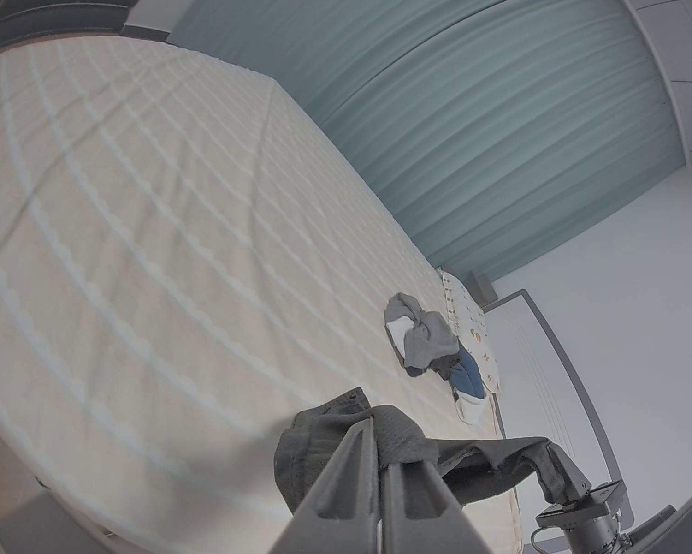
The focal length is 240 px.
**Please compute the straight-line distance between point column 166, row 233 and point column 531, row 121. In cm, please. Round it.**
around 186 centimetres

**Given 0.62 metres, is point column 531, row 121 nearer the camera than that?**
no

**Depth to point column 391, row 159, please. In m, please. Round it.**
around 1.47 metres

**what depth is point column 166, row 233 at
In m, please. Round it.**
around 0.28 metres

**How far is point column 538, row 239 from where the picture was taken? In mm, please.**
around 1469 millimetres

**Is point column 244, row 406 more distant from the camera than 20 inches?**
no

